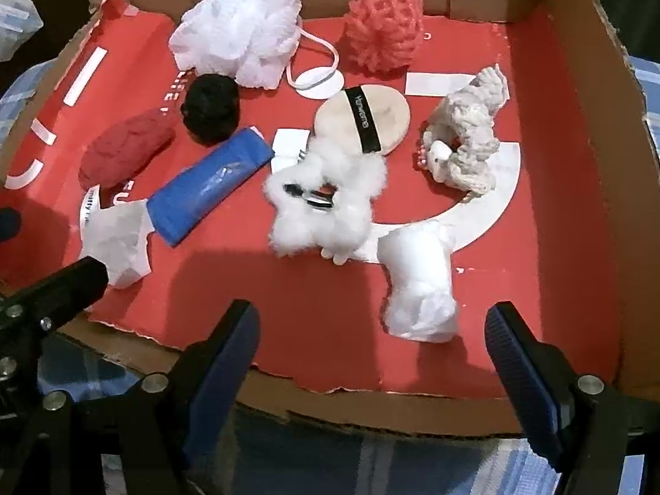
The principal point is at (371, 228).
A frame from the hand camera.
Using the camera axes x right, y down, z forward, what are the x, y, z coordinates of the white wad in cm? (2.1, 3.2, 14.5)
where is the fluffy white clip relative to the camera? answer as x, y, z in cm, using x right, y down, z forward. (-2.2, -0.5, 18.1)
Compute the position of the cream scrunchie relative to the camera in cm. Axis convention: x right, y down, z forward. (4.3, -2.9, 16.1)
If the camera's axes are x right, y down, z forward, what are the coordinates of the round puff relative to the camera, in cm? (-0.3, -4.9, 20.1)
